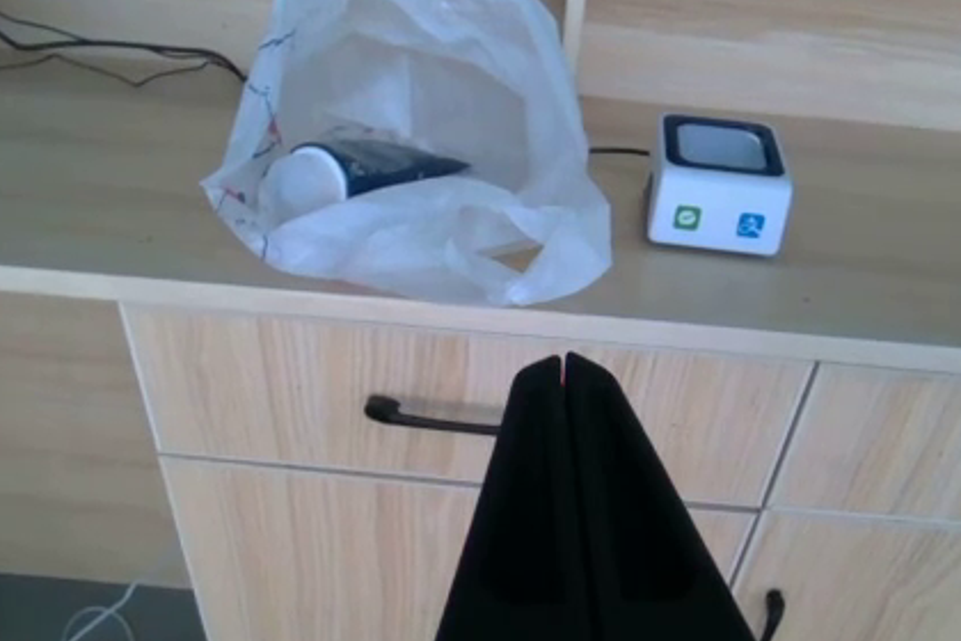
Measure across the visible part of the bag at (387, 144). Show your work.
Actual size ≈ 24.3 cm
Edges: (229, 144), (586, 144)
Apparent size = 586 - 229 = 357 px
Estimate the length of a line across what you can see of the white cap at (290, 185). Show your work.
Actual size ≈ 5.7 cm
Edges: (261, 196), (340, 167)
Apparent size = √((340 - 261)² + (196 - 167)²) = 84 px
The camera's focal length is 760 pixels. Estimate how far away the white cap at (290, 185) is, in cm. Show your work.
Depth = focal length × actual size / apparent size = 760 × 5.7 / 84 = 51.6 cm
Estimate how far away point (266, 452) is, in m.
0.548
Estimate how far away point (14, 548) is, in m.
1.369
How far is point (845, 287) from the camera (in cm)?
53.2
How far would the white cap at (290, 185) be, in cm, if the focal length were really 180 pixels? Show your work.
Depth = focal length × actual size / apparent size = 180 × 5.7 / 84 = 12.2 cm
